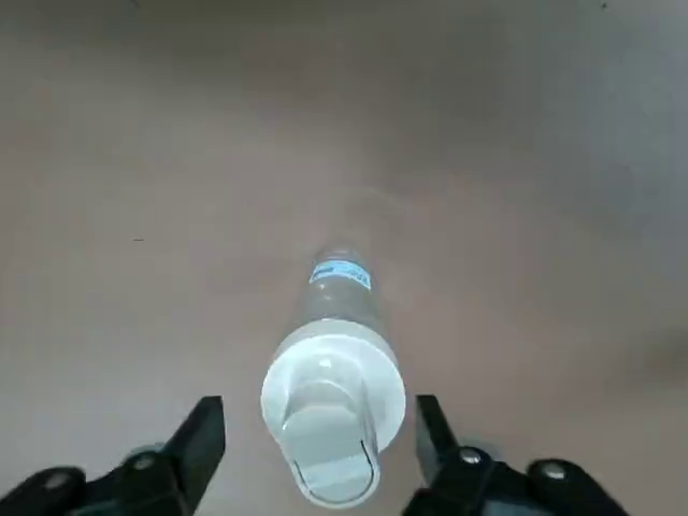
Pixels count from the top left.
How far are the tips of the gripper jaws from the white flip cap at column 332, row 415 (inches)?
around 0.9 inches

